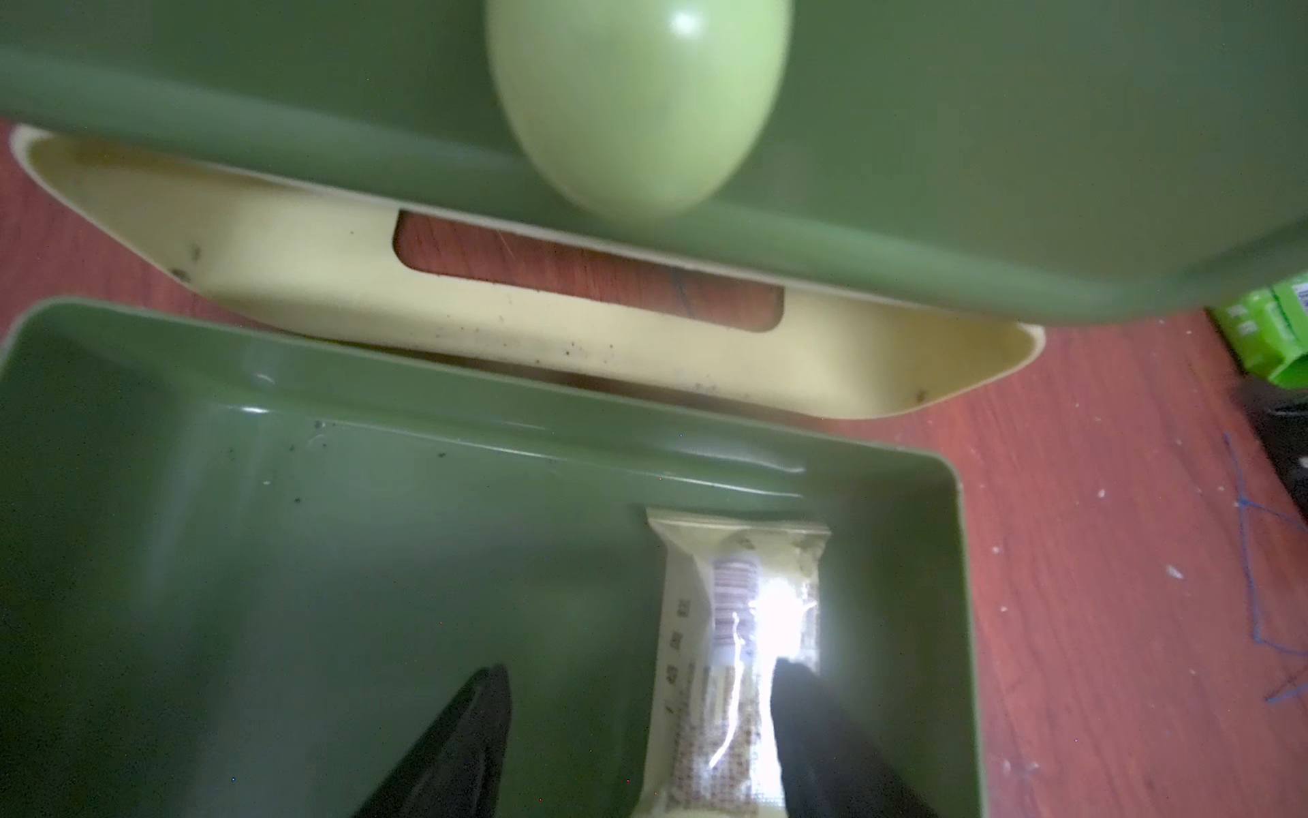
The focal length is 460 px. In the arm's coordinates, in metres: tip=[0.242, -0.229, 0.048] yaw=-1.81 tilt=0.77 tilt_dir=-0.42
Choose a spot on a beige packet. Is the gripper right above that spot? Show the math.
Beige packet: pixel (738, 620)
Spot straight below the gripper: (625, 643)
Offset right in the image ≈ 0.027 m
Offset up in the image ≈ 0.007 m
Image right, in the arm's axes = (cos(yaw), sin(yaw)) = (cos(-1.81), sin(-1.81)) = (-0.237, -0.972)
Image up, in the arm's axes = (-sin(yaw), cos(yaw)) = (0.972, -0.237)
Move = offset right × image right + offset up × image up = 0.027 × (-0.237, -0.972) + 0.007 × (0.972, -0.237) = (0.000, -0.028) m
Target = tip + move = (0.242, -0.229) + (0.000, -0.028) = (0.242, -0.257) m
Distance to move = √(0.000² + (-0.028)²) = 0.028 m
Lined up (within 0.02 m)? 0.028 ≥ 0.02, so no
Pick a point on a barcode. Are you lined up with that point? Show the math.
Barcode: pixel (733, 572)
Spot straight below the gripper: (625, 643)
Offset right in the image ≈ 0.028 m
Offset up in the image ≈ 0.018 m
Image right, in the arm's axes = (cos(yaw), sin(yaw)) = (cos(-1.81), sin(-1.81)) = (-0.237, -0.972)
Image up, in the arm's axes = (-sin(yaw), cos(yaw)) = (0.972, -0.237)
Move = offset right × image right + offset up × image up = 0.028 × (-0.237, -0.972) + 0.018 × (0.972, -0.237) = (0.011, -0.031) m
Target = tip + move = (0.242, -0.229) + (0.011, -0.031) = (0.253, -0.260) m
Distance to move = √(0.011² + (-0.031)²) = 0.033 m
Lined up (within 0.02 m)? 0.033 ≥ 0.02, so no
